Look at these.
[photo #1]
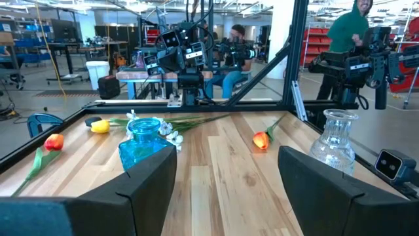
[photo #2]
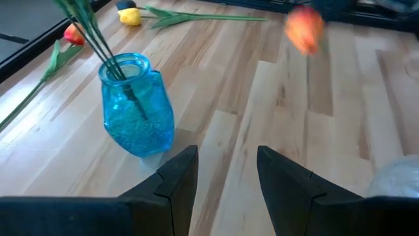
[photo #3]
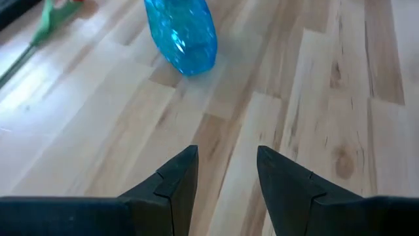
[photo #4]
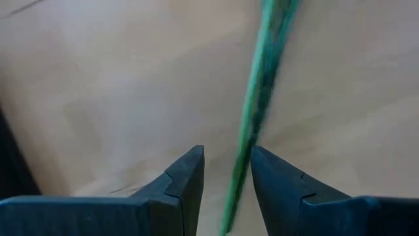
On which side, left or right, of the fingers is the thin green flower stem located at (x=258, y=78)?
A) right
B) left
A) right
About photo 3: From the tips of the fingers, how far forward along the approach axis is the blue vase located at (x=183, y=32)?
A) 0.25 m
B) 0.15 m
B) 0.15 m
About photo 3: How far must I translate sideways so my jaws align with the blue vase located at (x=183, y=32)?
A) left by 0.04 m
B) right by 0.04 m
A) left by 0.04 m
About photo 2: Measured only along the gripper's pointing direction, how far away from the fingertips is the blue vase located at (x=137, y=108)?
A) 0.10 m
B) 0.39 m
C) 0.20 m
A) 0.10 m
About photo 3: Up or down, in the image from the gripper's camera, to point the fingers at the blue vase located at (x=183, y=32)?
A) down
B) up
B) up
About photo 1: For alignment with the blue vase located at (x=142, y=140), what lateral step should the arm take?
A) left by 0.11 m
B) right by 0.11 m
A) left by 0.11 m
